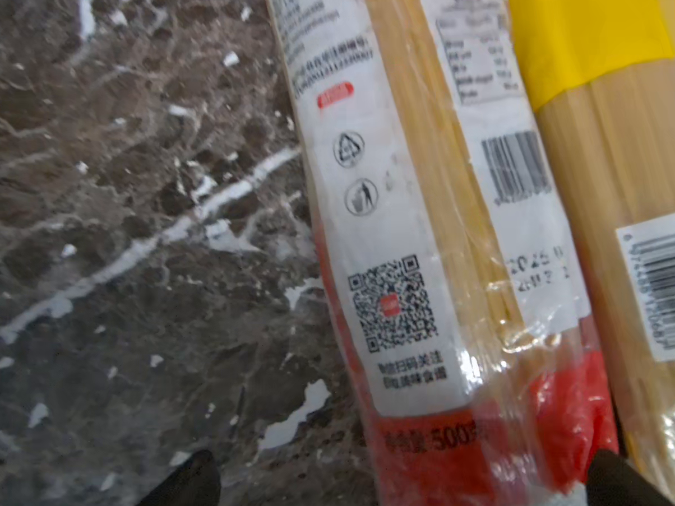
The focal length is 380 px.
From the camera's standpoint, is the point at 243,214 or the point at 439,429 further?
the point at 243,214

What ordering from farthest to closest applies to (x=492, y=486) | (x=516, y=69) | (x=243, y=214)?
(x=243, y=214), (x=516, y=69), (x=492, y=486)

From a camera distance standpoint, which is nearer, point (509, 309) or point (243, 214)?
point (509, 309)

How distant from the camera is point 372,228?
113 mm

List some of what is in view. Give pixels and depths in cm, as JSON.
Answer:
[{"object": "red-ended pack", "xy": [430, 278], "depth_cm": 10.6}]

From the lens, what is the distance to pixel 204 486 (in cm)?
9.5

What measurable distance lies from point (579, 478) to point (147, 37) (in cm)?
21.8

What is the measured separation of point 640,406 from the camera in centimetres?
9.9

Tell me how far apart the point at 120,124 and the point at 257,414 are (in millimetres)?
122

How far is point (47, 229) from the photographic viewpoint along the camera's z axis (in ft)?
0.552

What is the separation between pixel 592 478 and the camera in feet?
0.276

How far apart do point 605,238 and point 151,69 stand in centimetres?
18.4

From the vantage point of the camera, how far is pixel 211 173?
16.0 centimetres

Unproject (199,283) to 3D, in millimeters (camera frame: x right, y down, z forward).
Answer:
(-51, 11, 154)

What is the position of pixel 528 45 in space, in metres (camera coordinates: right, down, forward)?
(0.068, -0.070, 0.126)

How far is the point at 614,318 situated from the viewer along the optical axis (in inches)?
4.09

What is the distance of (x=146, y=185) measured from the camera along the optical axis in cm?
16.4

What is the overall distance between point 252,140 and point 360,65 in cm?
5.8
